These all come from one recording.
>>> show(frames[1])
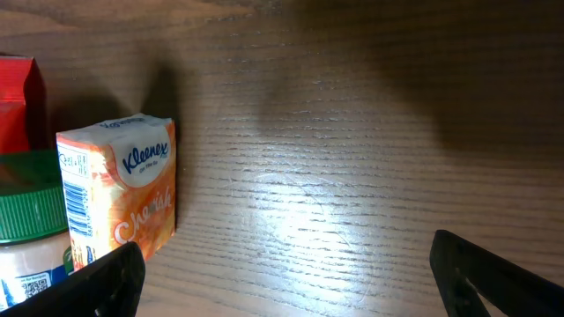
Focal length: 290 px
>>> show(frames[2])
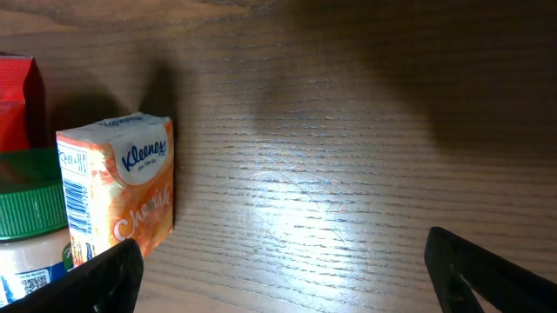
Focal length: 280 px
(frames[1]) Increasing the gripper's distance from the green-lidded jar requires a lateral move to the right.
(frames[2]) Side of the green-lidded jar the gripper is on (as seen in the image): right
